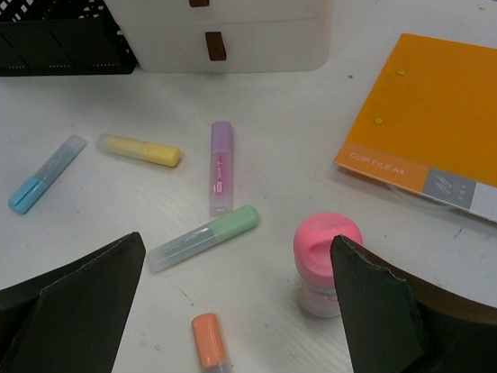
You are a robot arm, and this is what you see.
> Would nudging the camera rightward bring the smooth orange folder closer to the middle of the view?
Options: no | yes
yes
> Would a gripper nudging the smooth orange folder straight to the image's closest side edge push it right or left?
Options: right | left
right
